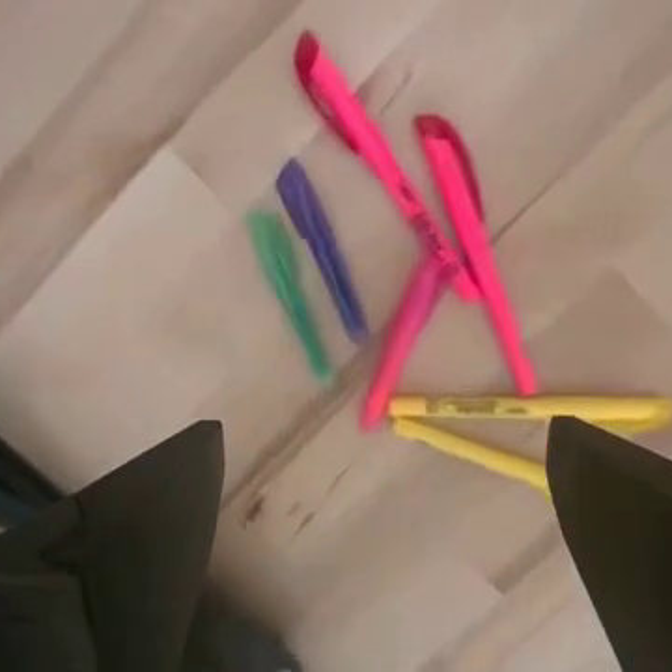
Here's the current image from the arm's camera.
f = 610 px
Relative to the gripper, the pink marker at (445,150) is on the right.
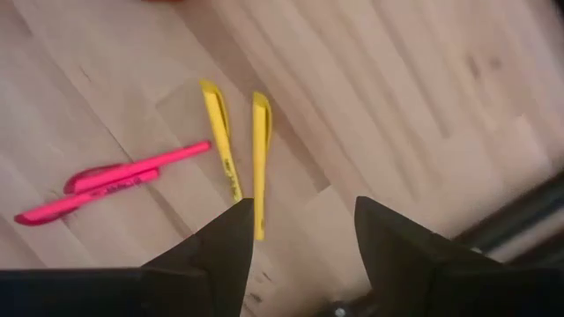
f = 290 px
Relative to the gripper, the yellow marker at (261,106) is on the left.
